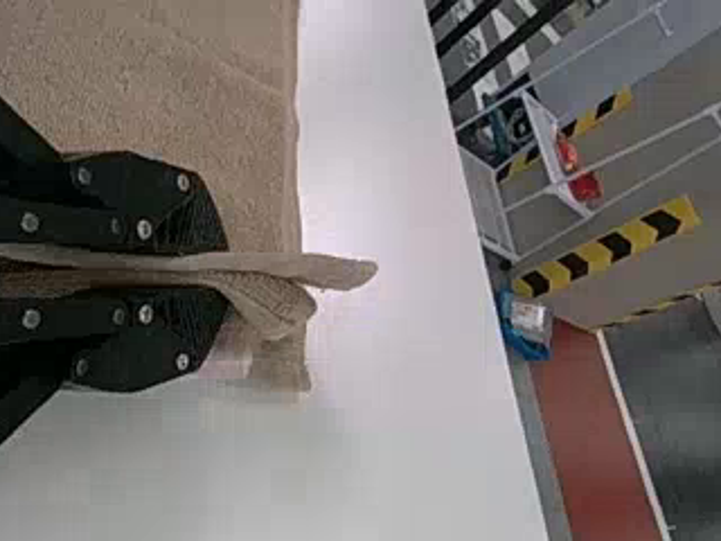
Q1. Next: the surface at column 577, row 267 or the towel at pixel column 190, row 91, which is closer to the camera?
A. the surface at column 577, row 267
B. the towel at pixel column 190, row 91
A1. B

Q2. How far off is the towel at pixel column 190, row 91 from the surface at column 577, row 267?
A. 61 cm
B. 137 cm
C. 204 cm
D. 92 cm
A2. C

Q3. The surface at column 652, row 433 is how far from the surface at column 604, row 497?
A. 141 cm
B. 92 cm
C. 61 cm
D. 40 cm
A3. B

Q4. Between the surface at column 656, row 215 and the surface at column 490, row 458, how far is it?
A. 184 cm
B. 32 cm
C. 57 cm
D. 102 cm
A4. A

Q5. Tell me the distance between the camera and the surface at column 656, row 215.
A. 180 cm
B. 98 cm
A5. A

